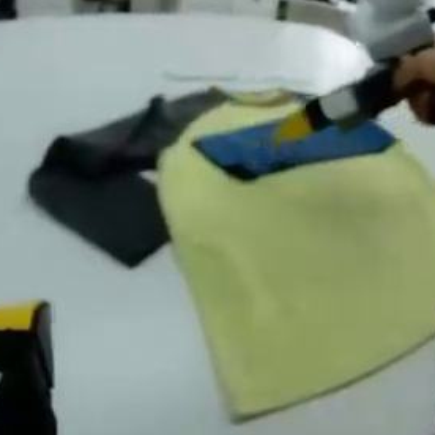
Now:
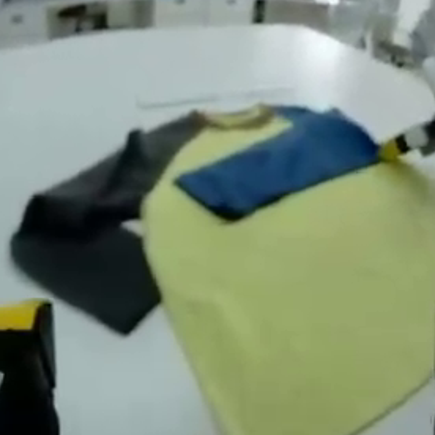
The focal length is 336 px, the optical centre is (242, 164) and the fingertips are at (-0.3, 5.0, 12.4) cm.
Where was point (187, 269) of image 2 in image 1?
[197, 219]
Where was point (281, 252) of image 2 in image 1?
[288, 213]
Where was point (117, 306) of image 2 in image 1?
[127, 243]
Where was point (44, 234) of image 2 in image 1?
[65, 172]
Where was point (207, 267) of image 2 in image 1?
[217, 219]
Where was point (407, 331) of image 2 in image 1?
[403, 299]
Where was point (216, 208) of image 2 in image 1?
[231, 168]
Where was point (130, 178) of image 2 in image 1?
[150, 135]
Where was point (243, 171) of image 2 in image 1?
[258, 140]
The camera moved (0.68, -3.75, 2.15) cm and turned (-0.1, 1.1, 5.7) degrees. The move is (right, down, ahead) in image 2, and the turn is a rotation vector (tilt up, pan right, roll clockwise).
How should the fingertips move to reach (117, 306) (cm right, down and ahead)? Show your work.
Same point in image 1: (127, 243)
Lens distortion: too large to triangulate
Depth ~ 22.9 cm
Right of the camera ~ -9.6 cm
Down from the camera ~ 10.9 cm
From the fingertips = (right, down, depth) - fingertips = (-9.6, 10.9, 22.9) - (-0.3, 5.0, 12.4) = (-9.3, 5.9, 10.5) cm
Between the fingers? no
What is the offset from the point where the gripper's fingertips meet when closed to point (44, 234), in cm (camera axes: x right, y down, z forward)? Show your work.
Same point in image 1: (65, 172)
Lens distortion: too large to triangulate
Depth ~ 26.6 cm
Right of the camera ~ -18.2 cm
Down from the camera ~ 6.4 cm
From the fingertips = (right, down, depth) - fingertips = (-18.2, 6.4, 26.6) - (-0.3, 5.0, 12.4) = (-17.9, 1.4, 14.2) cm
Between the fingers? no
